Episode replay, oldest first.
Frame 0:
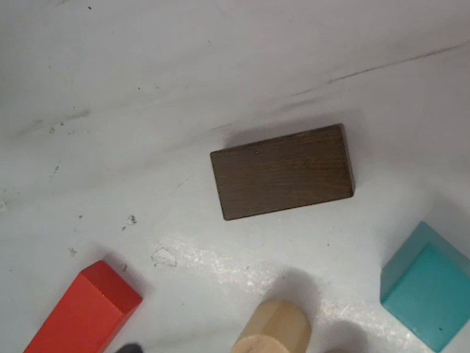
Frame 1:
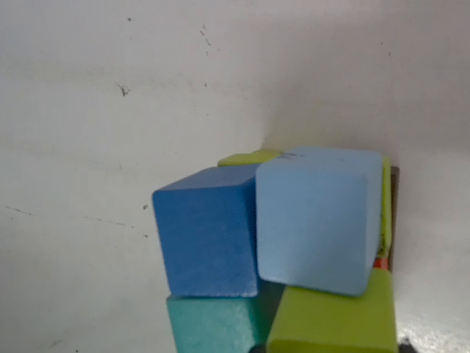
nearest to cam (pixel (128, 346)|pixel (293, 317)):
Pixel (293, 317).
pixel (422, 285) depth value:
14 centimeters.
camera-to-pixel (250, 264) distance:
11 centimeters.
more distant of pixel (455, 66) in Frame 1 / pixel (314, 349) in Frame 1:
Pixel (455, 66) in Frame 1.
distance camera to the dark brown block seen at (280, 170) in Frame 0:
16 centimeters.
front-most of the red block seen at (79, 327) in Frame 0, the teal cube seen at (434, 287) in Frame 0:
The teal cube.
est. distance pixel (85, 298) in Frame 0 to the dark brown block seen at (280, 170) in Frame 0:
11 centimeters.
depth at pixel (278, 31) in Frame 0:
17 centimeters.
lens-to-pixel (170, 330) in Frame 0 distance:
22 centimeters.
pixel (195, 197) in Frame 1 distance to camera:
11 centimeters.
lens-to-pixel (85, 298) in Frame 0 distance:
21 centimeters.
